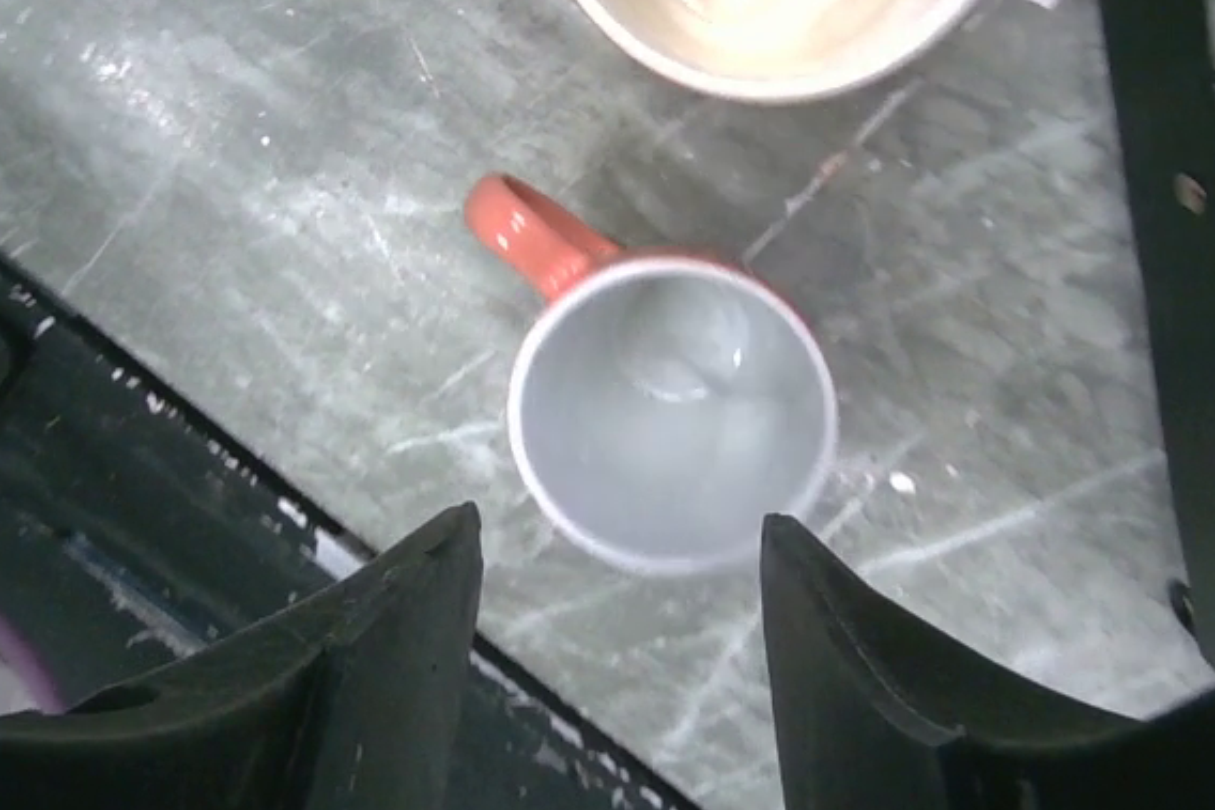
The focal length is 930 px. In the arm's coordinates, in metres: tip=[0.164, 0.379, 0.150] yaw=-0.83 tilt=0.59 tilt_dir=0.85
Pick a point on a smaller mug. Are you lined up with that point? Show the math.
Smaller mug: at (670, 379)
Going straight down, the gripper lands at: (668, 347)
Offset right in the picture: about 0.001 m
Offset up in the picture: about -0.011 m
Picture right, in the arm's axes = (cos(yaw), sin(yaw)) = (cos(-0.83), sin(-0.83)) = (0.675, -0.738)
Picture up, in the arm's axes = (-sin(yaw), cos(yaw)) = (0.738, 0.675)
Move = offset right * picture right + offset up * picture up = 0.001 * (0.675, -0.738) + (-0.011) * (0.738, 0.675) = (-0.007, -0.008) m
Target = tip + move = (0.164, 0.379) + (-0.007, -0.008) = (0.157, 0.371) m
Length of the move = sqrt((-0.007)^2 + (-0.008)^2) = 0.011 m
Lined up (within 0.02 m)? 0.011 < 0.02, so yes
